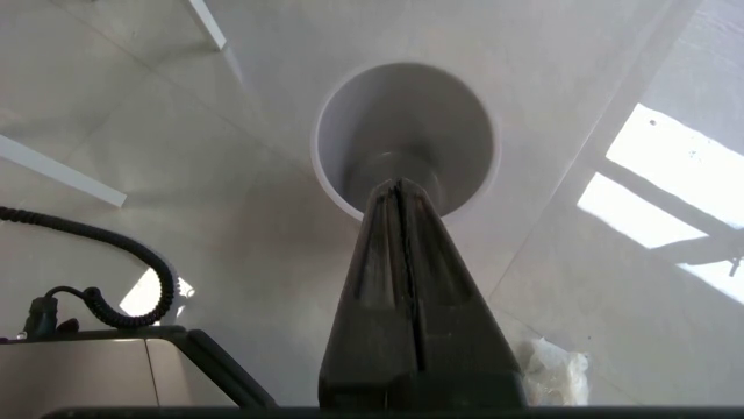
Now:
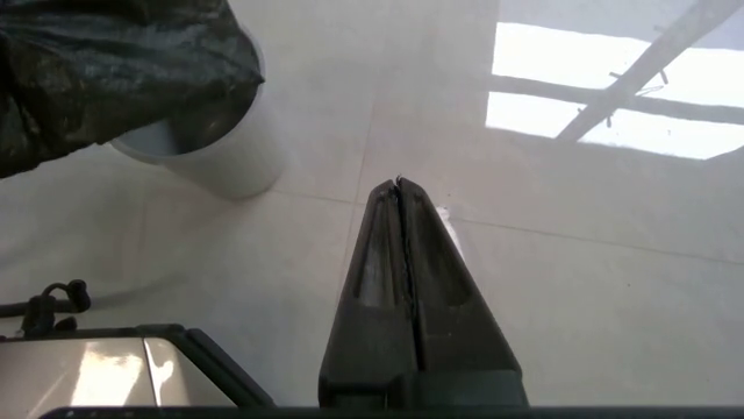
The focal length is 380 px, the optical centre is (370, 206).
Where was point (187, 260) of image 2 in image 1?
[330, 284]
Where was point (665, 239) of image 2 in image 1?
out of view
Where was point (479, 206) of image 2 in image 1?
[632, 337]
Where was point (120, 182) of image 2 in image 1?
[290, 186]
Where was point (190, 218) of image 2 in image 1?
[343, 244]
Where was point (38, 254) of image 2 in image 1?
[203, 228]
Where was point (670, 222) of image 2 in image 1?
out of view
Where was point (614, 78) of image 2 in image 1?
out of view
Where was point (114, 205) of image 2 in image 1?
[279, 206]
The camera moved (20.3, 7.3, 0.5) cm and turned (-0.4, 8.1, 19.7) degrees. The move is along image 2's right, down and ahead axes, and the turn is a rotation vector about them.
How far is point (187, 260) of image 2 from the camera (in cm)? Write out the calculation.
Same point in image 1: (330, 284)
Lens distortion: small
With the camera's turn undone = (330, 284) rotated by (0.4, -8.1, -19.7) degrees = (305, 301)
Shift in x = 305 - 187 = 118 px
Pixels from centre = 305 - 370 = -65 px
Depth = (focal length * move right - pixels from centre * move ahead) / shift = (380 * 20.3 - (-65) * 0.5) / 118 = (7714 - (-32.5)) / 118 = 7746.5 / 118 = 65.6 cm
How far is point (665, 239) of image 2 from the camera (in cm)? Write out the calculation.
Same point in image 1: out of view, so can't triangulate
Depth by eye ≈ 69.3 cm
